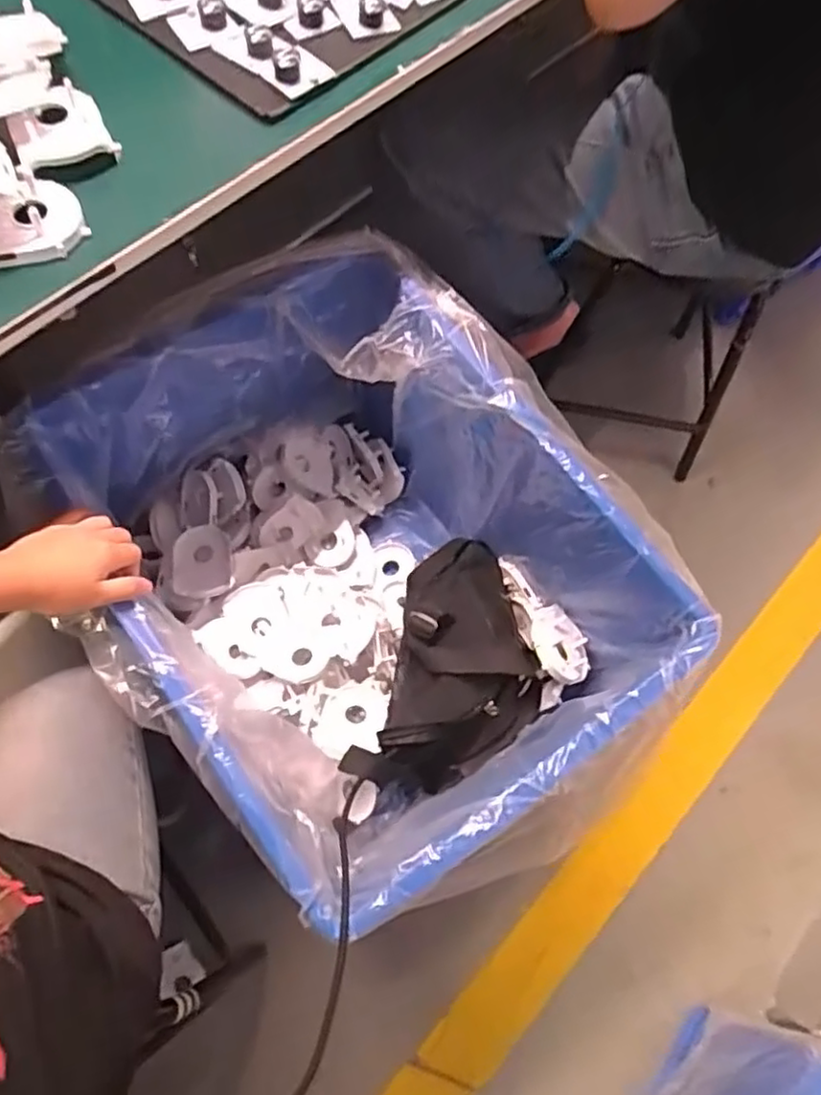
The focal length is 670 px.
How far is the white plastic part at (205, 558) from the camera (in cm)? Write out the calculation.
Edge pixels: (202, 525), (202, 600)
Actual size ≈ 8.6 cm
Apparent size = 600 - 525 = 75 px
Distance from the camera = focal length * actual size / apparent size = 670 * 8.6 / 75 = 76.8 cm
